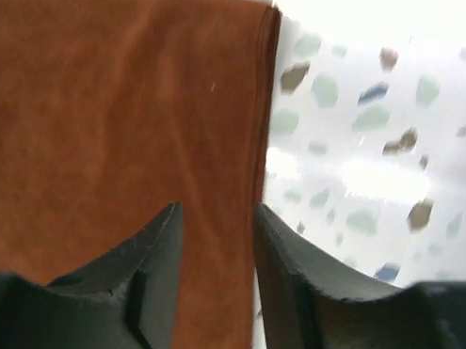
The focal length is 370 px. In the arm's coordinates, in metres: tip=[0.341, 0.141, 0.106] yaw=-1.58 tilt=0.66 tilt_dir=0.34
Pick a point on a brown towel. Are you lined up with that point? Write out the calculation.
Brown towel: pixel (73, 110)
Going straight down, the gripper lands at: (254, 159)
Gap right in the picture: about -0.127 m
Gap up in the picture: about 0.028 m
Picture right, in the arm's axes = (cos(yaw), sin(yaw)) = (cos(-1.58), sin(-1.58)) = (-0.009, -1.000)
Picture up, in the arm's axes = (-sin(yaw), cos(yaw)) = (1.000, -0.009)
Move = gap right * picture right + gap up * picture up = -0.127 * (-0.009, -1.000) + 0.028 * (1.000, -0.009) = (0.029, 0.127) m
New position = tip + move = (0.341, 0.141) + (0.029, 0.127) = (0.370, 0.268) m
Distance to move = sqrt(0.029^2 + 0.127^2) = 0.130 m
Lined up (within 0.02 m)? 0.130 >= 0.02, so no
